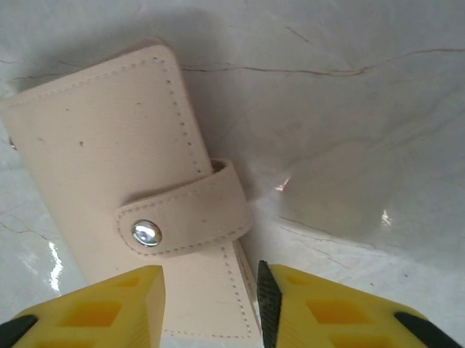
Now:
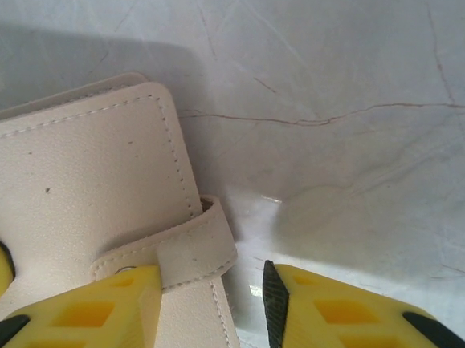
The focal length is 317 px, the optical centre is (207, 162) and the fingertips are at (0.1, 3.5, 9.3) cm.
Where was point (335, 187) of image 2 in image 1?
[365, 141]
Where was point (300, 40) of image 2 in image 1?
out of view
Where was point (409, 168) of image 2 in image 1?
[447, 119]
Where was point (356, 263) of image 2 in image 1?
[385, 222]
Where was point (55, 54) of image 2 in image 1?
[89, 9]
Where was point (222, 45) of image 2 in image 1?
out of view
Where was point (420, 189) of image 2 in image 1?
[456, 142]
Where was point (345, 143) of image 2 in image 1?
[379, 94]
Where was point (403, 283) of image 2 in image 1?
[432, 244]
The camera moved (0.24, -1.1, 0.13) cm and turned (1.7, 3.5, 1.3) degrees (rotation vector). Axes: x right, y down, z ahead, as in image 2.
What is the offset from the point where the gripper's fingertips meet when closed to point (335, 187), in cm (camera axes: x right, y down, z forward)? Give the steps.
In image 1: (365, 141)
Lens distortion: small
With the camera's turn undone = (365, 141) rotated by (-1.7, -3.5, -1.3) degrees = (341, 148)
Parallax in y = 148 - 187 = -39 px
Pixels from centre = 148 - 162 = -14 px
Depth = (focal length × move down - pixels from centre × move ahead) / parallax = (317 × (-1.1) - (-14) × 0.13) / (-39) = (-348.7 - (-1.82)) / (-39) = -346.88 / (-39) = 8.9 cm
Right of the camera = (x - centre x) × depth / focal length = (335 - 207) × 8.9 / 317 = 3.6 cm
Down from the camera = (y - centre y) × depth / focal length = (187 - 162) × 8.9 / 317 = 0.7 cm
Offset = (right, down, depth) - fingertips = (3.6, 0.7, 8.9) - (0.1, 3.5, 9.3) = (3.5, -2.8, -0.4) cm
If I closed now, would that point be between the fingertips? no
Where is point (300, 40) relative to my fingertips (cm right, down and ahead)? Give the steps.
In image 1: out of view, so can't triangulate
Depth ≈ 7.5 cm
Right of the camera = (x - centre x) × depth / focal length = (300 - 207) × 7.5 / 317 = 2.2 cm
Down from the camera = (y - centre y) × depth / focal length = (40 - 162) × 7.5 / 317 = -2.9 cm
Offset = (right, down, depth) - fingertips = (2.2, -2.9, 7.5) - (0.1, 3.5, 9.3) = (2.1, -6.4, -1.8) cm
If I closed now, would that point be between the fingertips? no
